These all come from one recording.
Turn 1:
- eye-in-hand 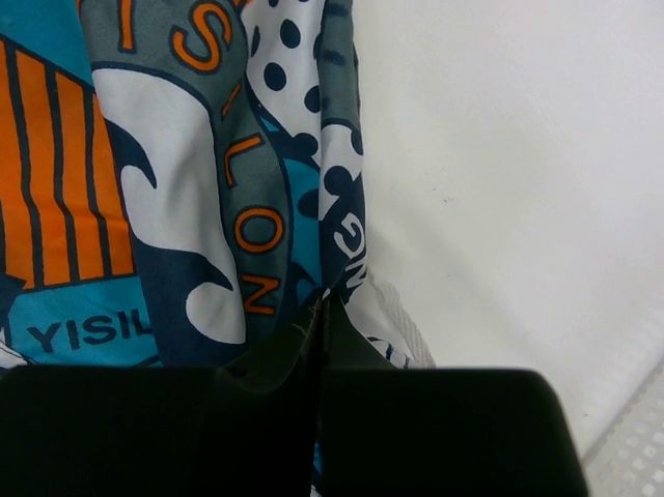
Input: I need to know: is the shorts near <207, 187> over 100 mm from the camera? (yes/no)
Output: Yes
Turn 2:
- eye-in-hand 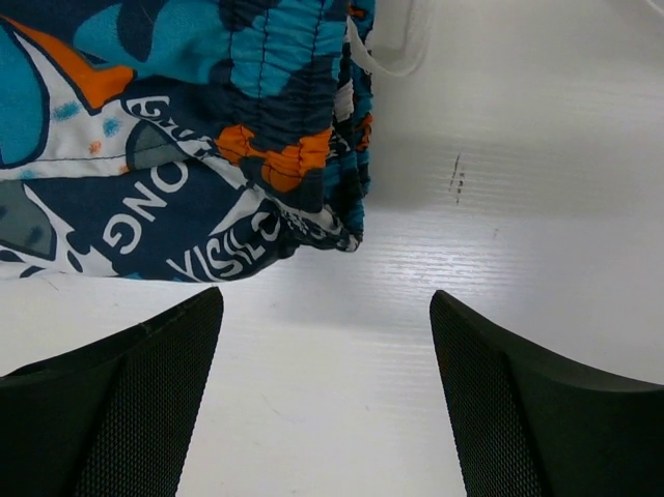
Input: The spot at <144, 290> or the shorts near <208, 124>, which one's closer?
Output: That would be the shorts near <208, 124>.
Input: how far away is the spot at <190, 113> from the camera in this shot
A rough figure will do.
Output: Roughly 140 mm.
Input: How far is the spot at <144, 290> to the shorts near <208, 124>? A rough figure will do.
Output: Estimated: 105 mm.
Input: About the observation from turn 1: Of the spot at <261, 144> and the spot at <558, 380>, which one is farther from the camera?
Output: The more distant is the spot at <558, 380>.
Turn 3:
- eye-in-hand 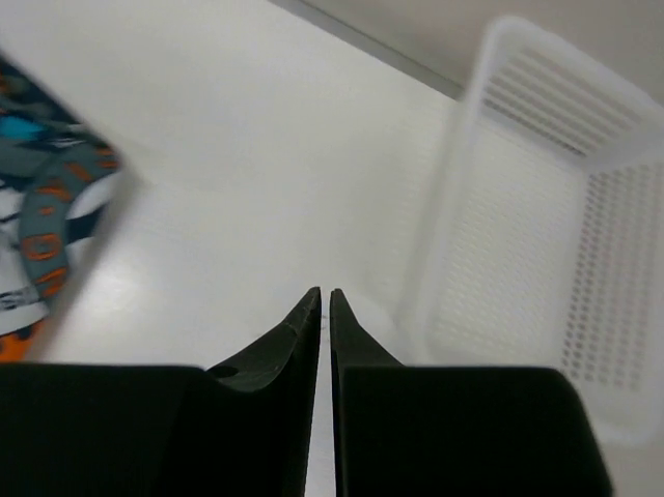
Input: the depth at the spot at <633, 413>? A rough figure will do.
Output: 361 mm, roughly.
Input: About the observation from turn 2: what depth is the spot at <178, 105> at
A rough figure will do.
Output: About 140 mm.
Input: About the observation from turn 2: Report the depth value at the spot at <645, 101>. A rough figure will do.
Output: 160 mm or so.
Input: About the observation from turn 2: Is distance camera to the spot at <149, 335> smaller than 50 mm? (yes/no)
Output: No
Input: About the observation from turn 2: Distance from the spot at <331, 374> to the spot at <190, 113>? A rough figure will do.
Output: The distance is about 150 mm.
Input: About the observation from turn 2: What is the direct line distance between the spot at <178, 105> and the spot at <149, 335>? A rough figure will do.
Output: Approximately 83 mm.
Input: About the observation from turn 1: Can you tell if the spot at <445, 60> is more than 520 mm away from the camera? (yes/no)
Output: No
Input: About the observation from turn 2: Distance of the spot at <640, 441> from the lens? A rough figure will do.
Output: Close to 49 mm.
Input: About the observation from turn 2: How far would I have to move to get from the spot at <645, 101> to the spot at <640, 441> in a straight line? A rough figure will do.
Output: They're about 162 mm apart.
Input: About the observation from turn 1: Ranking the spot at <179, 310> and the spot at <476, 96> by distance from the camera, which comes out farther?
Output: The more distant is the spot at <476, 96>.
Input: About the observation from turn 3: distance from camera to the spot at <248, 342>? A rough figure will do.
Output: Approximately 361 mm.
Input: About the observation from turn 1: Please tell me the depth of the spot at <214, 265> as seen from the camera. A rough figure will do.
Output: Estimated at 155 mm.
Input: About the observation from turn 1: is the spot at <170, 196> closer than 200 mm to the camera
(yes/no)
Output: Yes
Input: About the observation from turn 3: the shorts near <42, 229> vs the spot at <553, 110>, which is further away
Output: My answer is the spot at <553, 110>.
